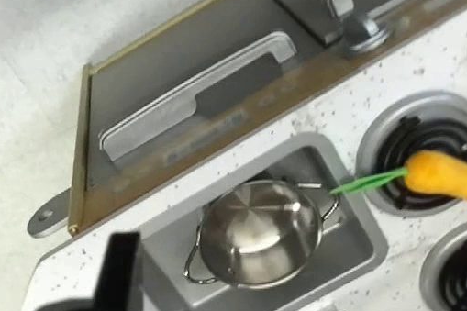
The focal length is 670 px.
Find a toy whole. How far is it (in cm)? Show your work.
Location: (453, 178)
Endpoints: (423, 195), (425, 150)
Size in the image = sqrt((425 - 423)^2 + (195 - 150)^2) = 45 px
True size: about 4.3 cm
Depth = focal length * true size / size in the image = 670 * 4.3 / 45 = 64.0 cm
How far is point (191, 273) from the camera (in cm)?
74.6
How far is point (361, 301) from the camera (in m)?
0.74
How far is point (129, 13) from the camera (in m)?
1.19
